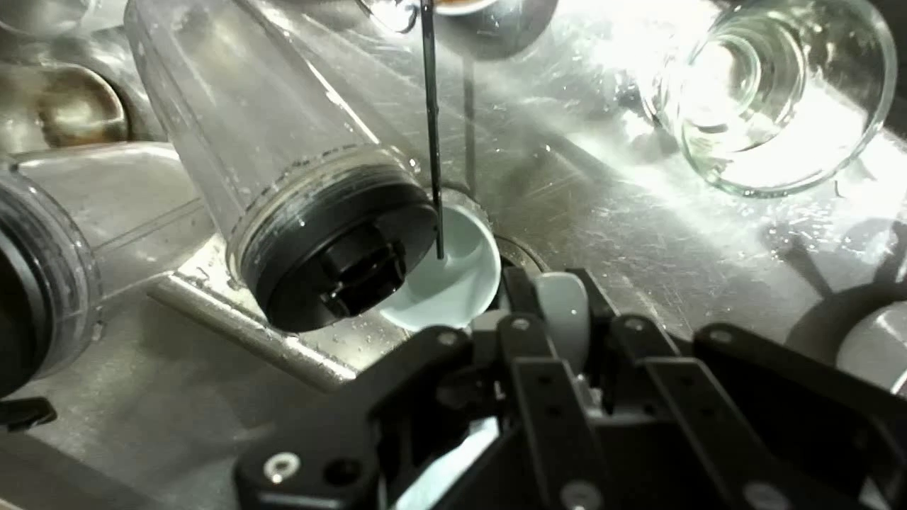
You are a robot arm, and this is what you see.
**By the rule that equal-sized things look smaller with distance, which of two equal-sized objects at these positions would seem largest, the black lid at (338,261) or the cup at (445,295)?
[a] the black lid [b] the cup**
[a]

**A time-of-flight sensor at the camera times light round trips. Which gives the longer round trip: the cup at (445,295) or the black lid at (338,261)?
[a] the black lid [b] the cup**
[b]

